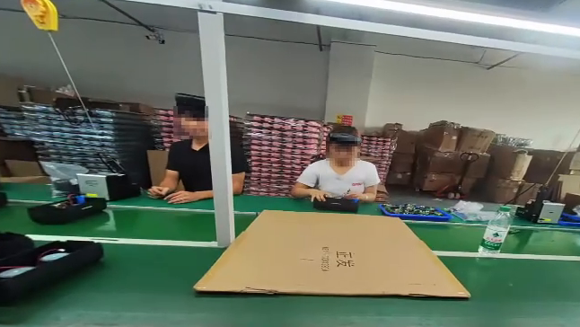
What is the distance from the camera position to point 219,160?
32.56 inches

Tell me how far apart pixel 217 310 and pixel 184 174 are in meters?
1.456

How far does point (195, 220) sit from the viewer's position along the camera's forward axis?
1429 mm

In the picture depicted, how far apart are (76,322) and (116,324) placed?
69 mm

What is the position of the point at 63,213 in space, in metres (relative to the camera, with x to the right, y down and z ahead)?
(-0.820, 0.271, 1.236)

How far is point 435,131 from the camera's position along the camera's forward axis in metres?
5.137

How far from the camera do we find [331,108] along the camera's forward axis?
635.1 centimetres

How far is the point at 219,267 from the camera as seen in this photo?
2.261 ft

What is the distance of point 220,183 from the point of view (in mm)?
834

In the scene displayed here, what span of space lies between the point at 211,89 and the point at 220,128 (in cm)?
11.4

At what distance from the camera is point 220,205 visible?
84.2 centimetres

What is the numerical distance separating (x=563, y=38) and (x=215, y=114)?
3.875ft

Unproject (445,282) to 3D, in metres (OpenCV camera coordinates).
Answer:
(0.387, 0.388, 0.582)

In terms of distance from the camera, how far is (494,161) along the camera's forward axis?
16.378 feet

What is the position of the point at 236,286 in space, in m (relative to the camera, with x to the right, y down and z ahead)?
(-0.119, 0.356, 0.598)

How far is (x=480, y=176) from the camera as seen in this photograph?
15.796 feet
